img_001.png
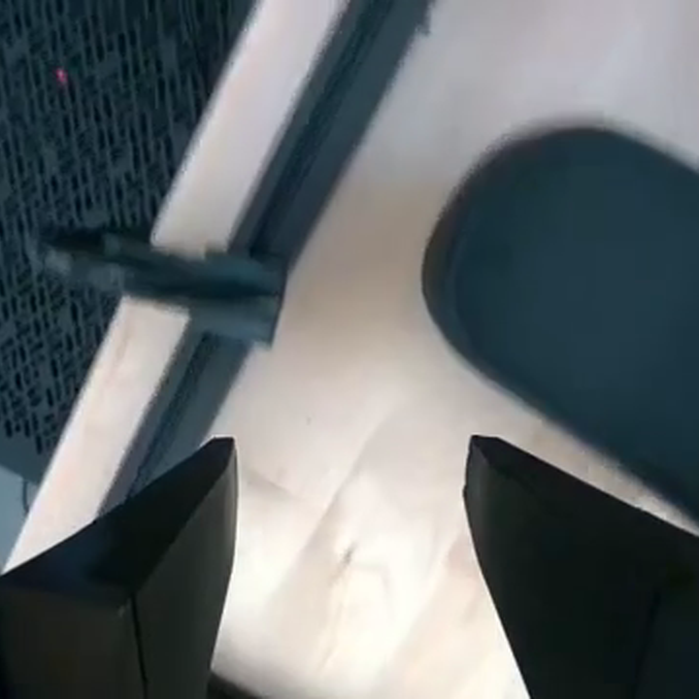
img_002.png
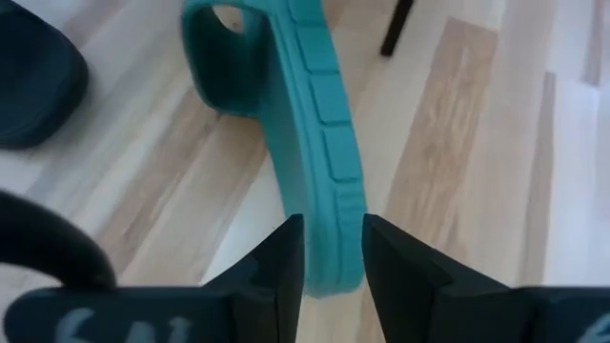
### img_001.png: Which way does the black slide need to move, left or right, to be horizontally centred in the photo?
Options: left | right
left

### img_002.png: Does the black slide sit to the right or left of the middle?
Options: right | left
left

